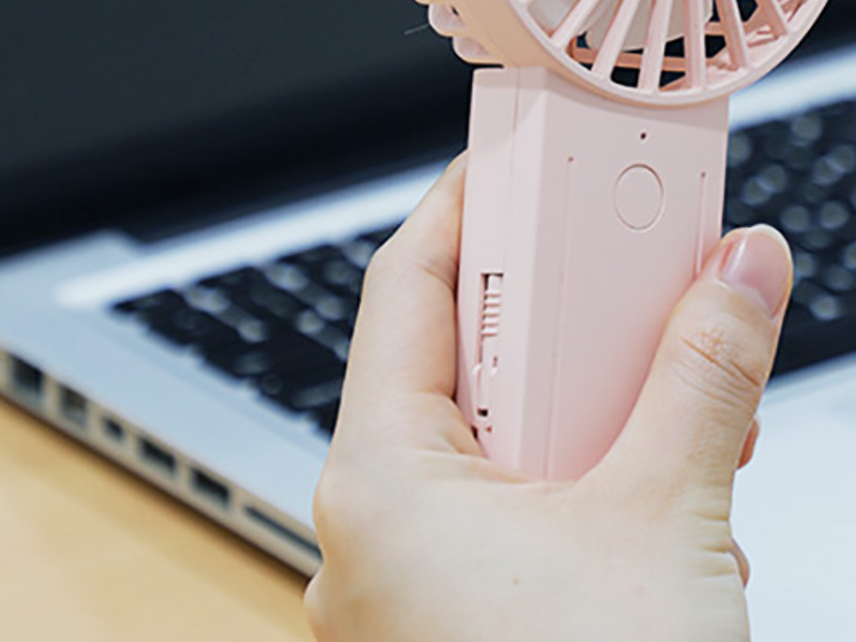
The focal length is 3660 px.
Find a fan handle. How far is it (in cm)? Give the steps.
Pixel: (576, 257)
Edge pixels: (527, 473), (611, 100)
Size in pixels = sqrt((611 - 527)^2 + (473 - 100)^2) = 382 px
True size ≈ 6.0 cm
Depth = focal length * true size / size in pixels = 3660 * 6.0 / 382 = 57.5 cm
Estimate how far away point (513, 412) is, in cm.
56.9
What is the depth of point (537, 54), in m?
0.557
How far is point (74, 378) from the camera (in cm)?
75.4
